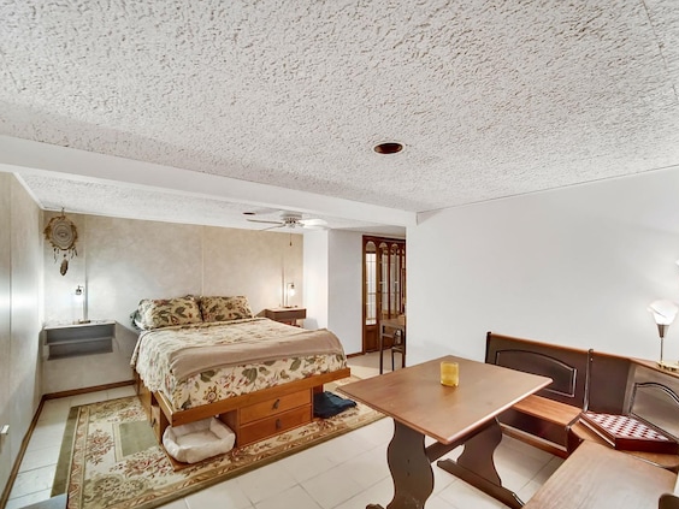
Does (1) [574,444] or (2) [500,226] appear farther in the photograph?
(2) [500,226]

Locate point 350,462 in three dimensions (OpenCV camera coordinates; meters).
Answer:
(0.10, 1.67, 2.53)

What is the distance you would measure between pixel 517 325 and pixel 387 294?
325 centimetres

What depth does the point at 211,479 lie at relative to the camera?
7.63ft

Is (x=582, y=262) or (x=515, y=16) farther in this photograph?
(x=582, y=262)

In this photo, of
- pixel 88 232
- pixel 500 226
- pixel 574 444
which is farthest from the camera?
pixel 88 232

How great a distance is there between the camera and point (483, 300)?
323 centimetres

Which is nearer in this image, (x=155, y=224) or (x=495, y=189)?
(x=495, y=189)

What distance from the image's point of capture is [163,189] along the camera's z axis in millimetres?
2198

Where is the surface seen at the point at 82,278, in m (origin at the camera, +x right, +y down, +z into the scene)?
(-3.24, 0.30, 4.07)

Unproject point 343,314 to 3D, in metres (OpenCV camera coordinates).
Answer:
(0.08, 1.04, 5.48)

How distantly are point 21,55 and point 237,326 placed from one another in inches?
139

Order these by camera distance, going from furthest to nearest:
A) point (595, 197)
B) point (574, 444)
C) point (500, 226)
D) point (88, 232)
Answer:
point (88, 232), point (500, 226), point (595, 197), point (574, 444)

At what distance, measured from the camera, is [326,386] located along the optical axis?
415 cm

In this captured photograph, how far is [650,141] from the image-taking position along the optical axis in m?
1.72

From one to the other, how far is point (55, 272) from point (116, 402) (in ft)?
5.71

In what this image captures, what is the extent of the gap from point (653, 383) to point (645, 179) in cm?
143

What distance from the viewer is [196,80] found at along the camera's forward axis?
119 cm

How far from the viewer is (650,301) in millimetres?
2236

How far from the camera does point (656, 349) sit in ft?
7.23

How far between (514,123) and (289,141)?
1153 millimetres

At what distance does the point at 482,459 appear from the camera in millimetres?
2249

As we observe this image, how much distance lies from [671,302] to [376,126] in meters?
2.33
